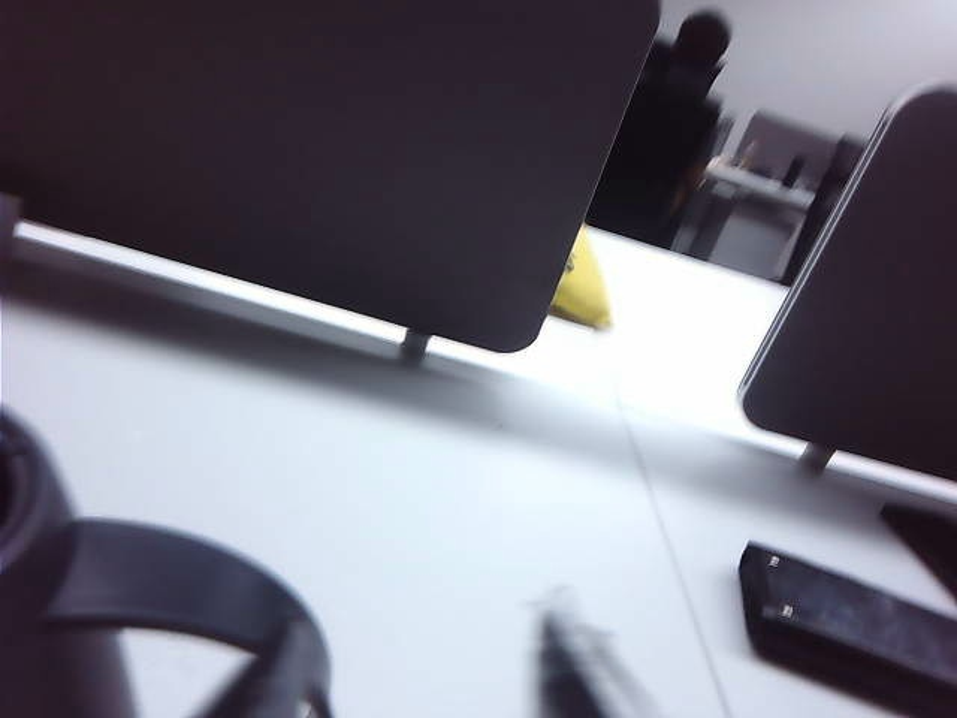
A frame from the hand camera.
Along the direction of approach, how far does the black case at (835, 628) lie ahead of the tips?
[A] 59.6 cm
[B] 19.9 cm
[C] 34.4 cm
[B] 19.9 cm
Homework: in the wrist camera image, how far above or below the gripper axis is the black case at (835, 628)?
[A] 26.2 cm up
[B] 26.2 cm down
[B] 26.2 cm down
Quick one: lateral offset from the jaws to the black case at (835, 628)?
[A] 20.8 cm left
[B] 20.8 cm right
[B] 20.8 cm right
